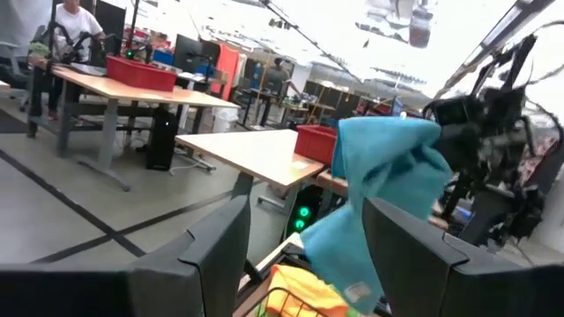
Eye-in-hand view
closest between the spot at column 434, row 285 and the spot at column 331, row 187 = spot at column 434, row 285
the spot at column 483, row 45 distance to camera (metres) = 2.91
the spot at column 217, row 233 depth value (metres) = 0.07
the spot at column 393, row 47 z-depth (metres) = 4.83
farthest of the spot at column 50, row 114 and the spot at column 523, row 44 = spot at column 50, row 114
